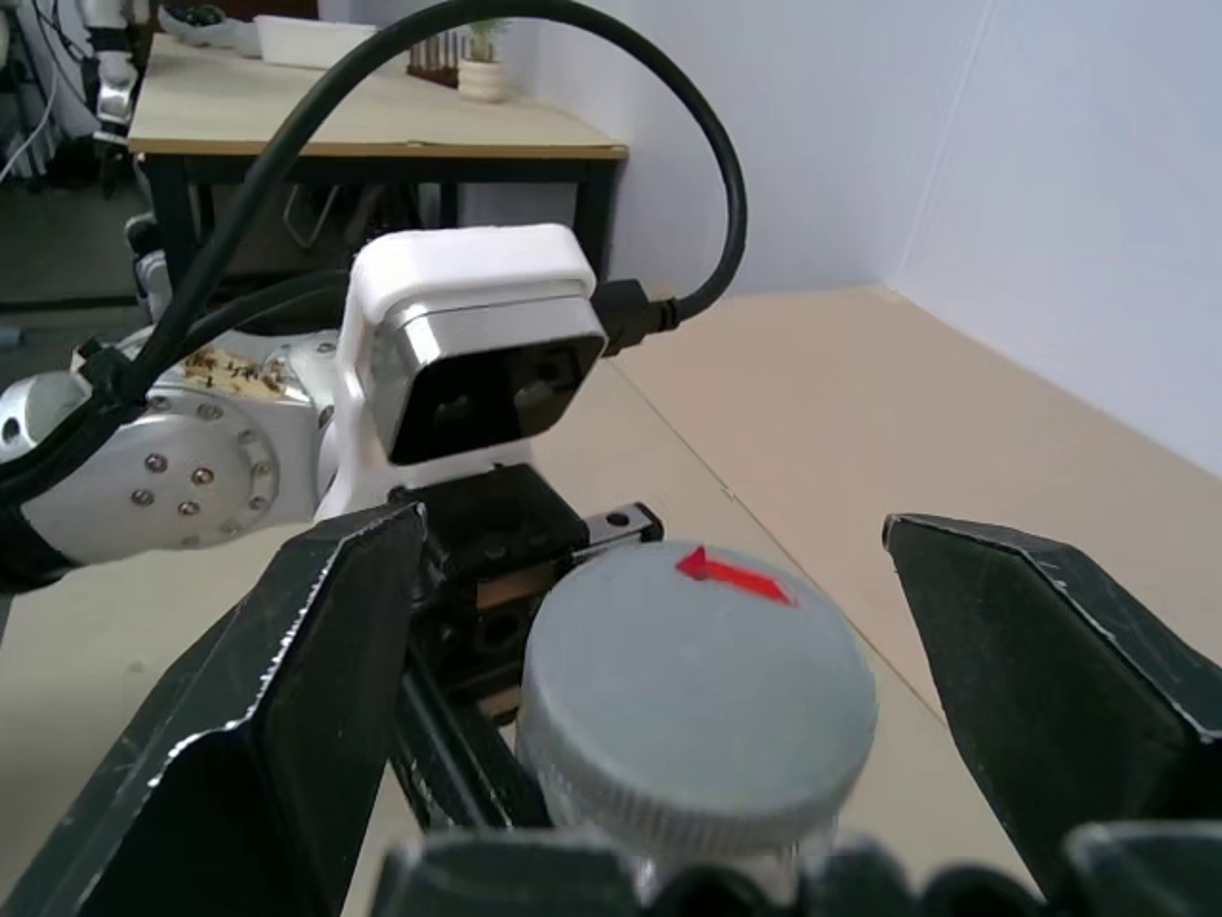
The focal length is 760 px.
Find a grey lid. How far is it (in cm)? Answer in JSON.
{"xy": [688, 698], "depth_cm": 9.1}
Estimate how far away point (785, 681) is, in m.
0.096
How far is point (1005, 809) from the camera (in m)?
0.077
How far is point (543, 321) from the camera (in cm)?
14.0
